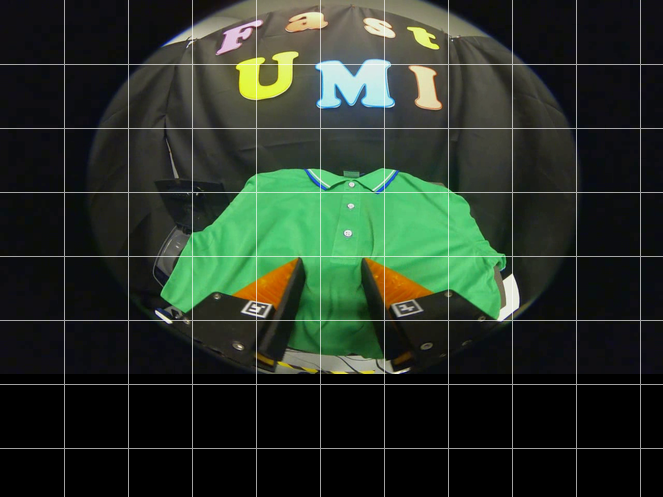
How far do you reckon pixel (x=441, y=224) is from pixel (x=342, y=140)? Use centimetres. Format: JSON {"result_cm": 65.8}
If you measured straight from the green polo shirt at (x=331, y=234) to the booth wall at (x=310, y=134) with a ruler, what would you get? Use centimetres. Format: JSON {"result_cm": 67.3}
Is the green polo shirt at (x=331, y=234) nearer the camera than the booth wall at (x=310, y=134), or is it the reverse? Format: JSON {"result": "green polo shirt"}
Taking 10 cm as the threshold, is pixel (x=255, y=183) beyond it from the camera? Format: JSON {"result": true}
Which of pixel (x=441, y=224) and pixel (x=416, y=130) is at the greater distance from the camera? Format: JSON {"result": "pixel (x=416, y=130)"}
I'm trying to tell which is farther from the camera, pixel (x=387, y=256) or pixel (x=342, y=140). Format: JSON {"result": "pixel (x=342, y=140)"}
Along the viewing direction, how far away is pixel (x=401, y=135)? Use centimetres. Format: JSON {"result_cm": 72.1}
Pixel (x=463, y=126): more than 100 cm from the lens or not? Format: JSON {"result": false}
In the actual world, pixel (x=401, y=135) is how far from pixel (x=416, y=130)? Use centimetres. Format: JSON {"result_cm": 9.3}
